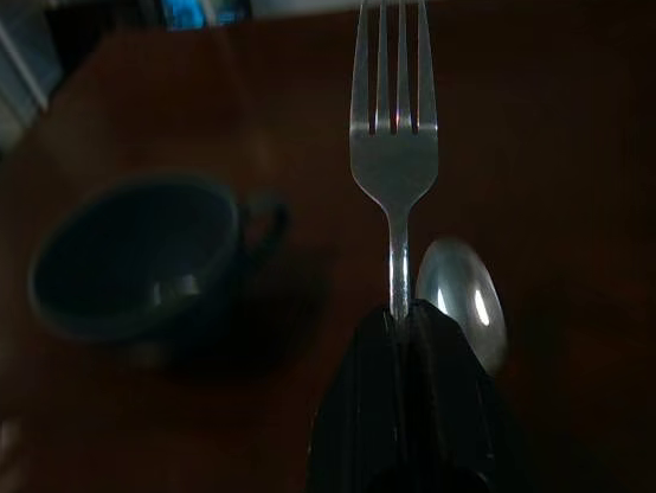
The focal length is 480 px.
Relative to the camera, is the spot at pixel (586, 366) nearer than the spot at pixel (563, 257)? yes
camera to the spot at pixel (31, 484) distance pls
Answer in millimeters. 252 mm
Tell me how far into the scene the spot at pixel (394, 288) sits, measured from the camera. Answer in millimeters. 110 mm
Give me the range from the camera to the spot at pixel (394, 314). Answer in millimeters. 97 mm
